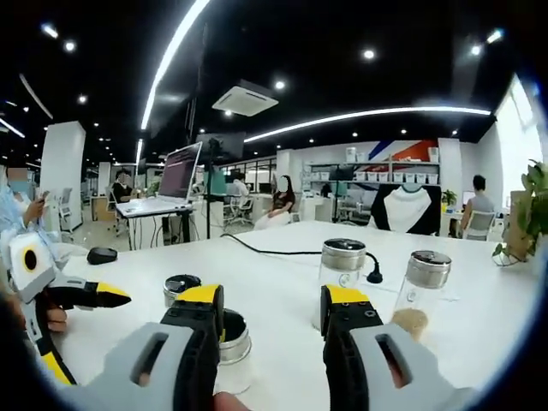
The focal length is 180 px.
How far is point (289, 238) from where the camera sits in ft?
2.190

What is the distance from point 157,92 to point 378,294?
1.222 metres

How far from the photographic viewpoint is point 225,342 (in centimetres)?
8.6

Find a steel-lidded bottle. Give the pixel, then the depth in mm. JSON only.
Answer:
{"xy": [233, 341], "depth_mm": 89}

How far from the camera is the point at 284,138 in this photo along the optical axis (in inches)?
206.38

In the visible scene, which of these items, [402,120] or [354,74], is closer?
[354,74]

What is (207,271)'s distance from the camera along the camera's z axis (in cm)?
35.9

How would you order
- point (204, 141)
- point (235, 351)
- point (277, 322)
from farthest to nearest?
point (204, 141)
point (277, 322)
point (235, 351)

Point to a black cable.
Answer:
(274,251)

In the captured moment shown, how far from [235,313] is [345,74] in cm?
330.7

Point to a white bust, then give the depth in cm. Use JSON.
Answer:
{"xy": [409, 208], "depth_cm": 76.6}

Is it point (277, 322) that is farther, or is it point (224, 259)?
point (224, 259)

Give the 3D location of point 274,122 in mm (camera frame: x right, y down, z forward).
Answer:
(48, -2165, 4406)

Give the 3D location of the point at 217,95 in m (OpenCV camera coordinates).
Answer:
(-1.078, -2.136, 2.929)

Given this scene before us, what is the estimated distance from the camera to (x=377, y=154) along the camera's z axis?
4.345 meters

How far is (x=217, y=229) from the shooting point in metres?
2.037

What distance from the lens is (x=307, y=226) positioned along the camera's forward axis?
2.982 ft

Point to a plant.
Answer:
[527, 205]

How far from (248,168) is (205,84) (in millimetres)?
3558

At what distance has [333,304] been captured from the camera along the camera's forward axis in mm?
79

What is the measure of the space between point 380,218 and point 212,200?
1.728 metres
